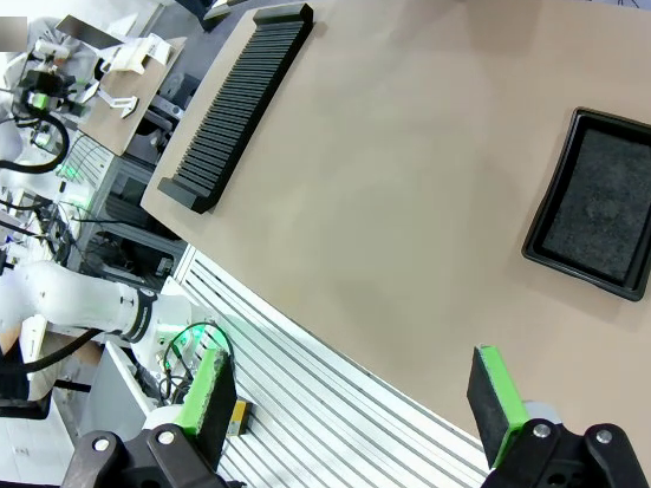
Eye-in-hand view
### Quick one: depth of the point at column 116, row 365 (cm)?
Around 105.7 cm.

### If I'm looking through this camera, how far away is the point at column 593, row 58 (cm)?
Depth: 43.8 cm.

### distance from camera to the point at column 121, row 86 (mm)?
Roughly 1946 mm from the viewpoint.

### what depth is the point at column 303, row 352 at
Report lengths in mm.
About 774 mm.

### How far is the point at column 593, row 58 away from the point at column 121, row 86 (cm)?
About 215.1 cm, straight-line.

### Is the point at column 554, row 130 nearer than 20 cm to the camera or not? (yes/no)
No

